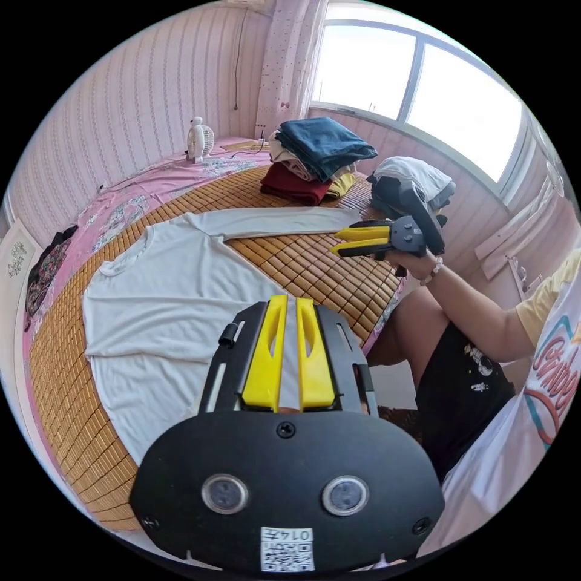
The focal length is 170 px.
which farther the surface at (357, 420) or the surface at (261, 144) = the surface at (261, 144)
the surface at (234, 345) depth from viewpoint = 0.081 m
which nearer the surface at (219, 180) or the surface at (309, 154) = the surface at (309, 154)
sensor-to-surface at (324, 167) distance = 0.493 m
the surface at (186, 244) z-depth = 0.448 m
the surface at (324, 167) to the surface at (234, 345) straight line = 0.640 m
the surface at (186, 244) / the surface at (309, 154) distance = 0.514 m
